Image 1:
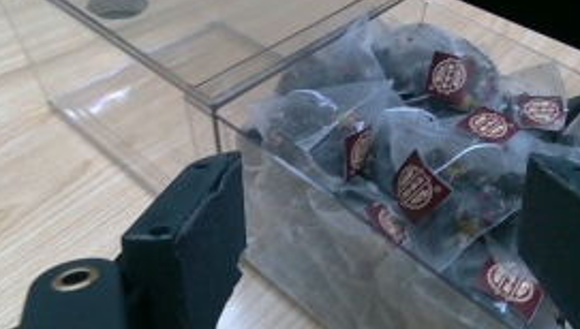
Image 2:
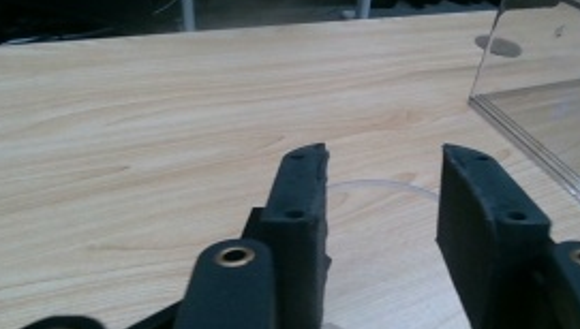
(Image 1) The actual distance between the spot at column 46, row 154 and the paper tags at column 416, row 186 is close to 0.24 m.
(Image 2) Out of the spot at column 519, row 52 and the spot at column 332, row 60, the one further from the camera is the spot at column 332, row 60.
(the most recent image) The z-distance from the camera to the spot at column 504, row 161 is 0.31 m.
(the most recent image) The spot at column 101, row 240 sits 0.24 m from the camera.
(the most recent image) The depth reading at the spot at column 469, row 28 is 0.49 m.
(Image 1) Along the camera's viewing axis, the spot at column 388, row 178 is 0.18 m out.
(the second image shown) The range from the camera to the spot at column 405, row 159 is 0.31 m.
